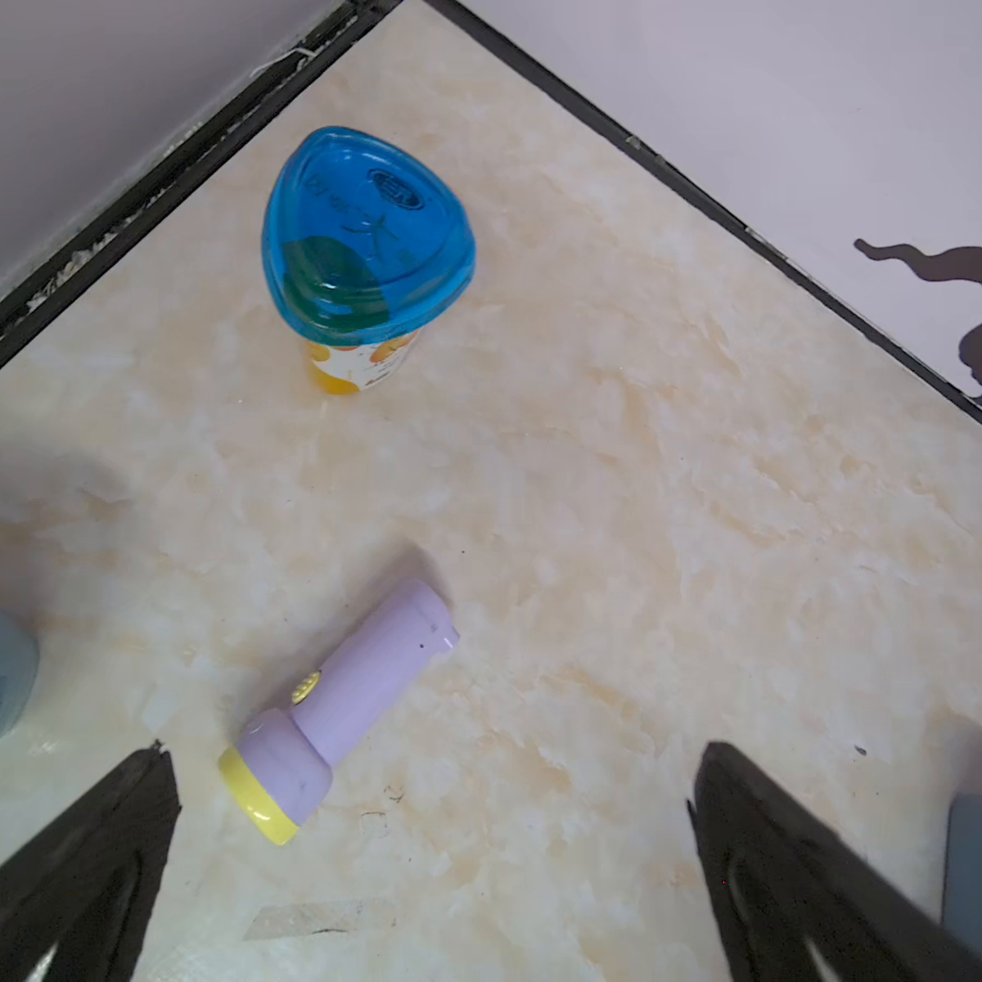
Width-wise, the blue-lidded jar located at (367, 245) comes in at nine centimetres.
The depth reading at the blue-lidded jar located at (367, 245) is twenty-four centimetres.
